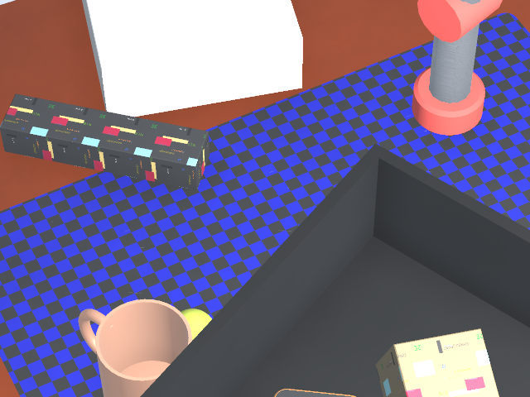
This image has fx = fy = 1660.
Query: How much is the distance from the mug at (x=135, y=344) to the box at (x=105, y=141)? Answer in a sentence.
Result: In the real scene, the mug at (x=135, y=344) and the box at (x=105, y=141) are separated by 0.8 feet, point to point.
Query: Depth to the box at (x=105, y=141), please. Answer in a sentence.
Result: In camera coordinates, the box at (x=105, y=141) has a depth of 5.2 feet.
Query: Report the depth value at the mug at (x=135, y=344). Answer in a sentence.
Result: As far as I can tell, the mug at (x=135, y=344) is 4.8 feet from the camera.
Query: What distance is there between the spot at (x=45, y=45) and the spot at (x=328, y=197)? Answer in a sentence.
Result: The spot at (x=45, y=45) and the spot at (x=328, y=197) sit about 1.4 feet from each other.
